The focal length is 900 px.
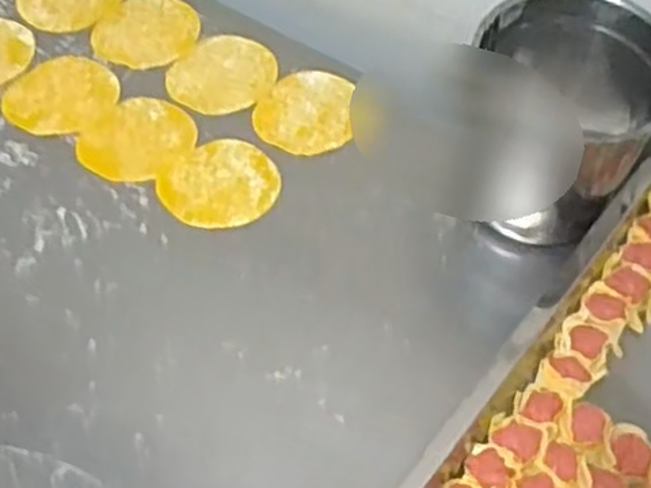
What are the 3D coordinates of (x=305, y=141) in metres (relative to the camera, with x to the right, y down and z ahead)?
(-0.015, -0.078, 0.715)

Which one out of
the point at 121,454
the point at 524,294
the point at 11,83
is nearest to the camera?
the point at 121,454

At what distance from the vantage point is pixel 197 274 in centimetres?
64.3

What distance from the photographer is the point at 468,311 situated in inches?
24.88

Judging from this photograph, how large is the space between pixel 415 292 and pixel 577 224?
4.97 inches

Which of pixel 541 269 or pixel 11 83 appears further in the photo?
pixel 11 83

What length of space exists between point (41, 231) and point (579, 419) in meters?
0.40

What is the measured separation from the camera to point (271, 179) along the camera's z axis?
0.69m

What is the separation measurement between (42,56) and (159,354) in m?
0.30

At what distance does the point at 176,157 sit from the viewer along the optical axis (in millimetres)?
702

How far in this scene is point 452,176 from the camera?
68.6 cm

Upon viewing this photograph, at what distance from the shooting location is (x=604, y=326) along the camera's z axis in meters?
0.59

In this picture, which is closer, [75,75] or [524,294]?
[524,294]

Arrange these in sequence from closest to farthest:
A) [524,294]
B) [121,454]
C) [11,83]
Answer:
[121,454] < [524,294] < [11,83]

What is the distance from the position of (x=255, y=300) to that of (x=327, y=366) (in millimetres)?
72

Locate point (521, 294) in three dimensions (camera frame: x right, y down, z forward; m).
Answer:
(0.141, 0.038, 0.641)

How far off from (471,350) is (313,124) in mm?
229

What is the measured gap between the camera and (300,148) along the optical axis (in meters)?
0.71

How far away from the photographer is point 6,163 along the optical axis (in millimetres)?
699

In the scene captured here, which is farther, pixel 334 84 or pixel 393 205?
pixel 334 84

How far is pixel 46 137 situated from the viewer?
28.12 inches

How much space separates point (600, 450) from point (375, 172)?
273 millimetres

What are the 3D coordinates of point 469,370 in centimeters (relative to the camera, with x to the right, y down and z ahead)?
(9.9, 8.7, 60.4)
